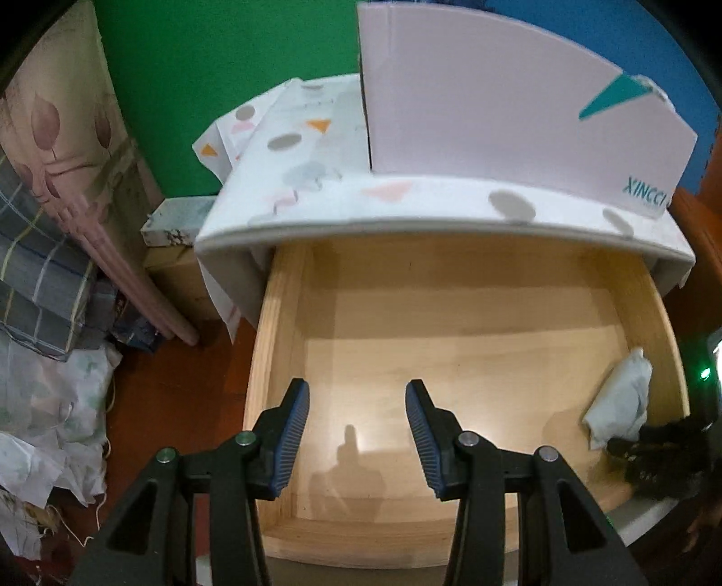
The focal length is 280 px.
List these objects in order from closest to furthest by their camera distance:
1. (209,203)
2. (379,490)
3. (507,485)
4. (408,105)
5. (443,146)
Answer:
1. (507,485)
2. (408,105)
3. (443,146)
4. (379,490)
5. (209,203)

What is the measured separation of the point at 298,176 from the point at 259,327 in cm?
11.6

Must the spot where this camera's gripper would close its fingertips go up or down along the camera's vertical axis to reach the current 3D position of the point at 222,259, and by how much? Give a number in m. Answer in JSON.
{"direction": "up", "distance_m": 0.071}

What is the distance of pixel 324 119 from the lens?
237 millimetres

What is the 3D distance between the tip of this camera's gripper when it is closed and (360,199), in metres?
0.107

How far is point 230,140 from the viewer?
340 mm

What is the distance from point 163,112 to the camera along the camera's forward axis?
1.177ft

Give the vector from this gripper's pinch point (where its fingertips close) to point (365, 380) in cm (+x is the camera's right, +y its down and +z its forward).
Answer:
(0.9, 3.0, 12.1)

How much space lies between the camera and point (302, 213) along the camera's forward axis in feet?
0.517

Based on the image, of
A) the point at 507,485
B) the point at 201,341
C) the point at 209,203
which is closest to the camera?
the point at 507,485

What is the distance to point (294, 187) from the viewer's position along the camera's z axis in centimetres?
17.3

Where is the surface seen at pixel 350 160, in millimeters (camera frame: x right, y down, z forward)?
(-4, -112, 186)

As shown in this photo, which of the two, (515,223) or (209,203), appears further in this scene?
(209,203)

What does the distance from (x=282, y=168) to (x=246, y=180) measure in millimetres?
30

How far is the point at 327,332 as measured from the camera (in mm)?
279

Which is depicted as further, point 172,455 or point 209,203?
point 209,203

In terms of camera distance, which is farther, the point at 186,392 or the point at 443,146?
the point at 186,392

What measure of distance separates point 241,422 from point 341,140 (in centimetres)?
58.7

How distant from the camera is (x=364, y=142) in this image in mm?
201

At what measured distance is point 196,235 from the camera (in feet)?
1.644

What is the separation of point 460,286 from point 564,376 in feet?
0.513

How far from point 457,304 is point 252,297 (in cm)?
20.4

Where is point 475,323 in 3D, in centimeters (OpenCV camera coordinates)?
(12.3, 1.4, 26.8)

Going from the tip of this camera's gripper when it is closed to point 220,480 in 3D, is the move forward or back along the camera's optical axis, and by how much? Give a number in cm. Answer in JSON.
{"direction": "back", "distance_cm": 7.4}

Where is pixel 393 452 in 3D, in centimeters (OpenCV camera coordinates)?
(3.2, 12.3, 21.6)

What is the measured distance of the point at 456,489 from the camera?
6.1cm

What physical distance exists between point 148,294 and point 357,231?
20.17 inches
